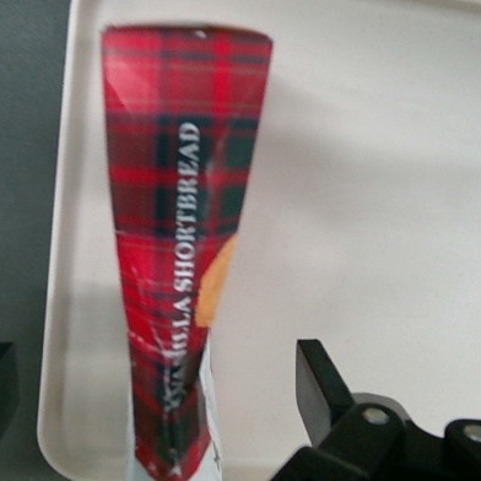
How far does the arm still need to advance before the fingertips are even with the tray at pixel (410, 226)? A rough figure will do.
Approximately 8 cm.
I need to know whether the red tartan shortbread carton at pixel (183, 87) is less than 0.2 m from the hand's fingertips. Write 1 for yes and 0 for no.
1
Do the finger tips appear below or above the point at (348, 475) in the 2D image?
Above.
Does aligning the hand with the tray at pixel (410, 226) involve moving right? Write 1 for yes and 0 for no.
1
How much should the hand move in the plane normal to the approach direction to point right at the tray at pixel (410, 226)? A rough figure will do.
Right by 13 cm, then up by 2 cm.
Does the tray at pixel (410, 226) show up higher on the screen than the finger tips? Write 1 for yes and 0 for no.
1.
